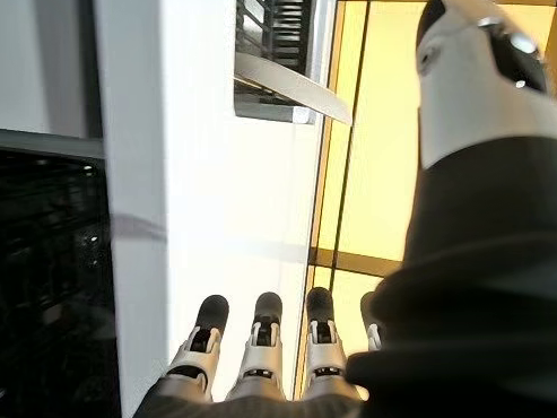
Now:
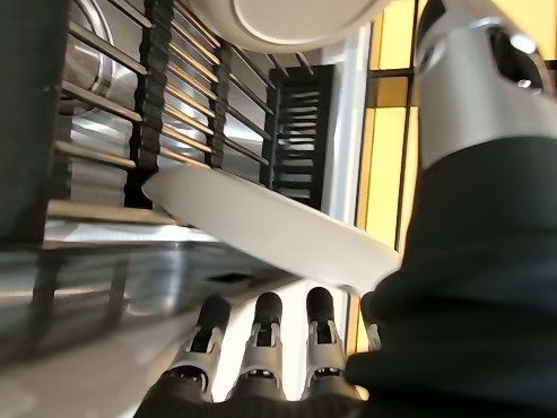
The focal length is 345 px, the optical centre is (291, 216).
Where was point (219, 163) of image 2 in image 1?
[242, 49]
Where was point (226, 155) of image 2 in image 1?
[244, 44]
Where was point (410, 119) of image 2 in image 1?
[370, 11]
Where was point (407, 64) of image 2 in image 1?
out of view
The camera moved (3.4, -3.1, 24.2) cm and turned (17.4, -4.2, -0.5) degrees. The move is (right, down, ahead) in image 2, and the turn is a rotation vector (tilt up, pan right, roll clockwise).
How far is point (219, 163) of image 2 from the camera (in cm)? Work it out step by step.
In image 1: (242, 49)
Lens distortion: small
Corrected for the turn = (242, 49) rotated by (-17.4, 4.2, 0.5) degrees = (272, 165)
Parallax in x = 272 - 219 = 53 px
Pixels from centre = 272 - 291 = -19 px
Depth = (focal length * move right - pixels from centre * move ahead) / parallax = (345 * 3.4 - (-19) * 24.2) / 53 = (1173 - (-459.8)) / 53 = 1632.8 / 53 = 30.8 cm
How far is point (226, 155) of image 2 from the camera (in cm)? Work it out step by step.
In image 1: (244, 44)
Lens distortion: small
Corrected for the turn = (244, 44) rotated by (-17.4, 4.2, 0.5) degrees = (274, 161)
Parallax in x = 274 - 226 = 48 px
Pixels from centre = 274 - 291 = -17 px
Depth = (focal length * move right - pixels from centre * move ahead) / parallax = (345 * 3.4 - (-17) * 24.2) / 48 = (1173 - (-411.4)) / 48 = 1584.4 / 48 = 33.0 cm
